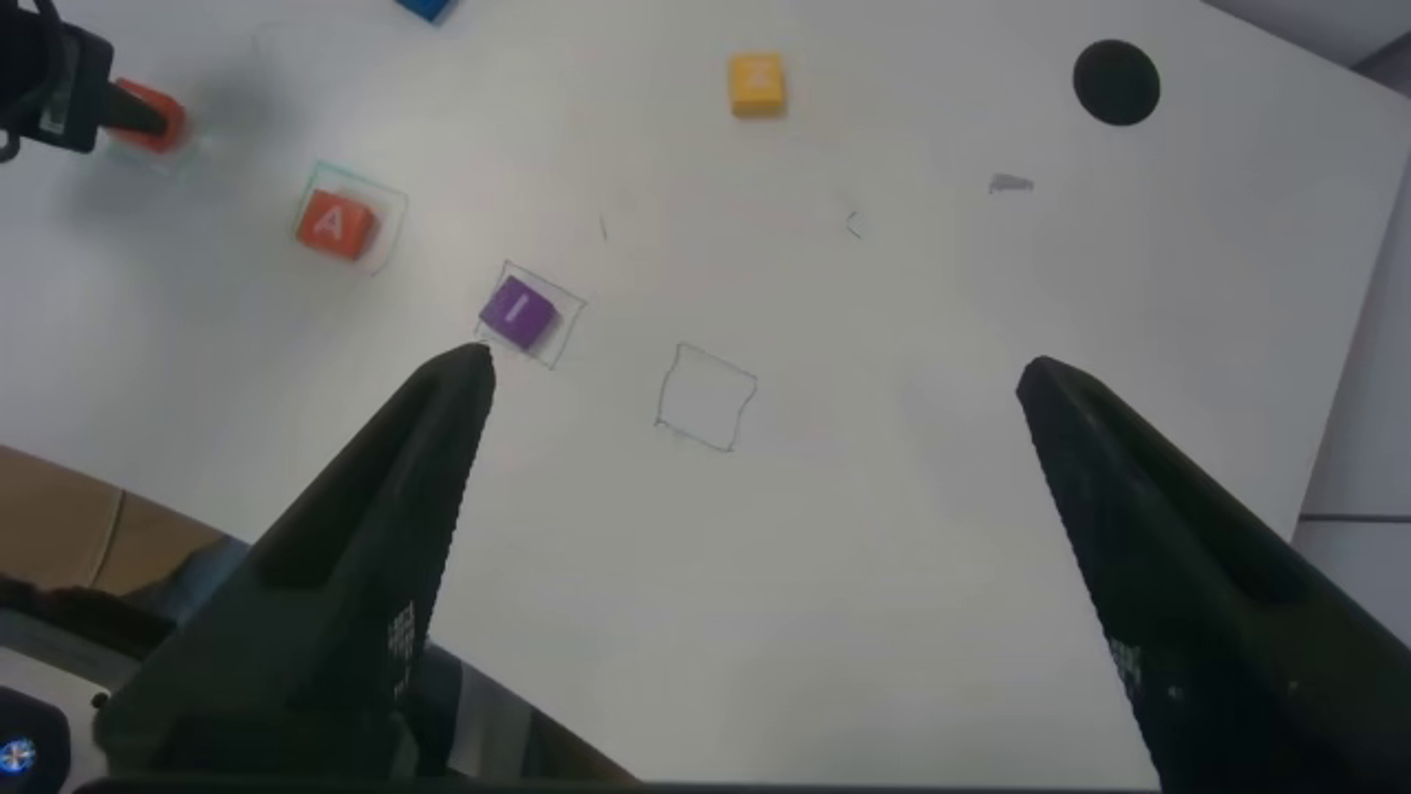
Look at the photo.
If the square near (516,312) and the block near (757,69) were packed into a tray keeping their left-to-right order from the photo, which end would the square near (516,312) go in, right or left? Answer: left
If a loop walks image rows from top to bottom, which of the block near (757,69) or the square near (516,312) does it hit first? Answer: the block
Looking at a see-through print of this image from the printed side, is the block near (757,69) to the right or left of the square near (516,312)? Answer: right
